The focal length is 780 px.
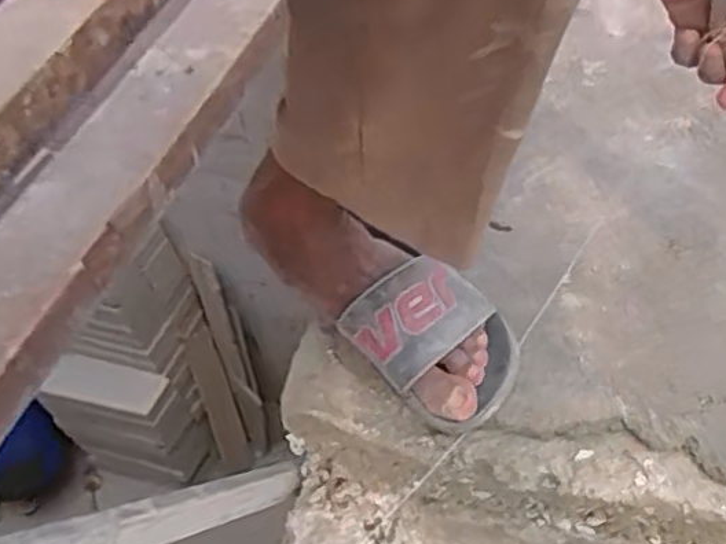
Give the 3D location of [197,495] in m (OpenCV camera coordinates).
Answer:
(-0.117, 0.165, 0.600)

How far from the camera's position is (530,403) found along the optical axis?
0.602m

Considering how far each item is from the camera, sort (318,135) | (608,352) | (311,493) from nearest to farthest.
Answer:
1. (318,135)
2. (608,352)
3. (311,493)

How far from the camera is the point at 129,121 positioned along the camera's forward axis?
89.8cm

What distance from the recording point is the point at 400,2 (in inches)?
14.80

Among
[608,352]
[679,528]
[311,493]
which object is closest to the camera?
[679,528]

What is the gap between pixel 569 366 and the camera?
0.623 meters

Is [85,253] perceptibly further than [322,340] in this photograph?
Yes

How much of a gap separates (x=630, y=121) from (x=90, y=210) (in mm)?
552

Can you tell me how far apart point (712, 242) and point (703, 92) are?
0.782 feet

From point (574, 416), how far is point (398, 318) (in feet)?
0.511

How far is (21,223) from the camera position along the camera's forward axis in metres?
0.780

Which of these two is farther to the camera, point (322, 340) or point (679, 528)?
point (322, 340)

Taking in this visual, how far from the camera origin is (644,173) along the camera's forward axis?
2.650 feet

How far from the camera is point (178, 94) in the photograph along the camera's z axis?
0.918 meters

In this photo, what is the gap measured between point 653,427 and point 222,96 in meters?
0.598

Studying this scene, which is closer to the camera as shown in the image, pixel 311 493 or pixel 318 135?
pixel 318 135

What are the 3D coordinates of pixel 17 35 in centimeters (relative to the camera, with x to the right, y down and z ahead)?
(-35.4, -24.6, 99.9)

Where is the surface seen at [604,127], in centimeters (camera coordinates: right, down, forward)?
(26.0, -15.8, 83.6)

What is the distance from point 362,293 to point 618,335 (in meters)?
0.219

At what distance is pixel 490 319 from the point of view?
2.096ft

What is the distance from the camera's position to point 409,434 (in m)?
0.629

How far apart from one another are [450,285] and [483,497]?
0.181m
